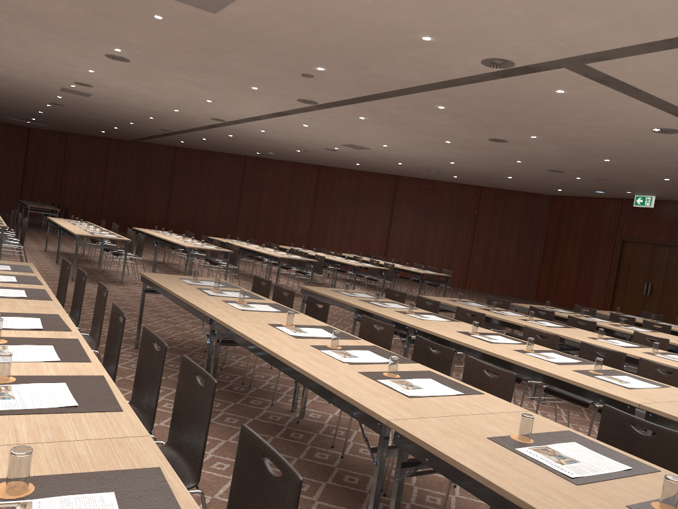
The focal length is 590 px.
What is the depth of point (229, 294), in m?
5.72
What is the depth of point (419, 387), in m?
3.26
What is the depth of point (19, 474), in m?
1.51
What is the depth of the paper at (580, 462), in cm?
246.1
